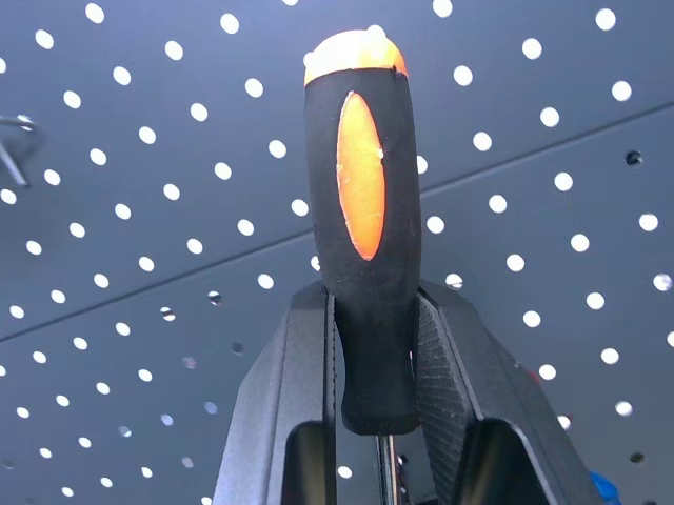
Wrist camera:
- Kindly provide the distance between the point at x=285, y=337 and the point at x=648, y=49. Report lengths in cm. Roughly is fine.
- Roughly 15 cm
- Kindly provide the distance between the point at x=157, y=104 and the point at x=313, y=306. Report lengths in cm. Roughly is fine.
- Roughly 13 cm
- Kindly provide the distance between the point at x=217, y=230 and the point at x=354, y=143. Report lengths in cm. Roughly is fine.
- Roughly 11 cm
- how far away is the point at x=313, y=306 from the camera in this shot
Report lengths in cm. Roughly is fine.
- Roughly 8 cm
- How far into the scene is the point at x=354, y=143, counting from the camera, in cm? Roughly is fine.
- Roughly 8 cm
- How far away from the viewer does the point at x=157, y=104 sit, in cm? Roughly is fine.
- Roughly 16 cm
